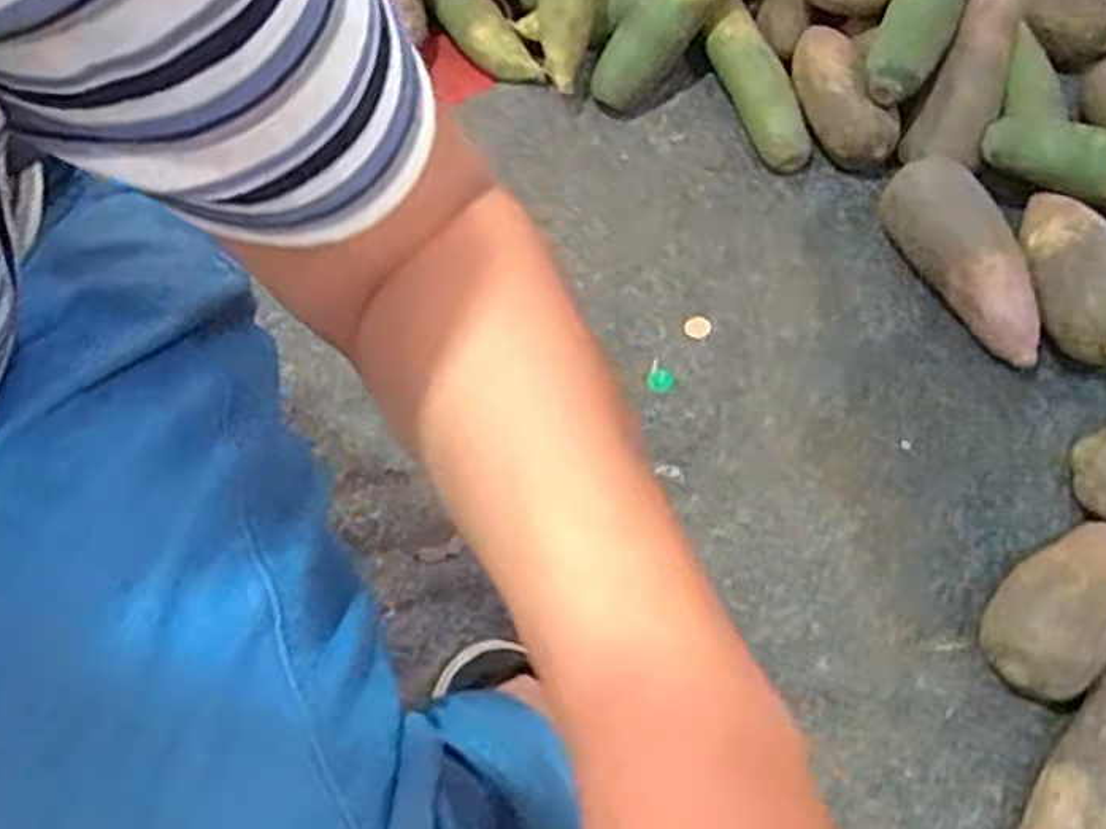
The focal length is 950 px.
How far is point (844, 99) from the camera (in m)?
0.765
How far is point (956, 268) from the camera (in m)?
0.702
